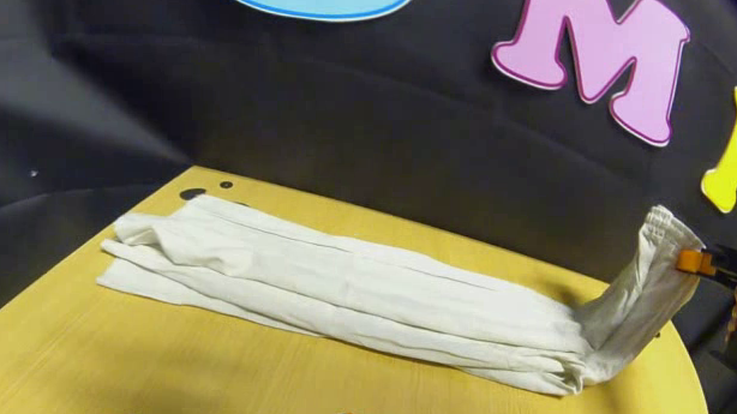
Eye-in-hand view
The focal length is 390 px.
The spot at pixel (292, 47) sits 48 centimetres from the camera.
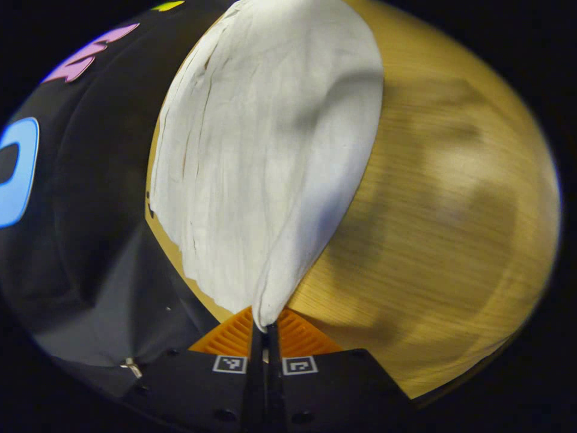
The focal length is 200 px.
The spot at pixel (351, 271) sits 9 centimetres from the camera.
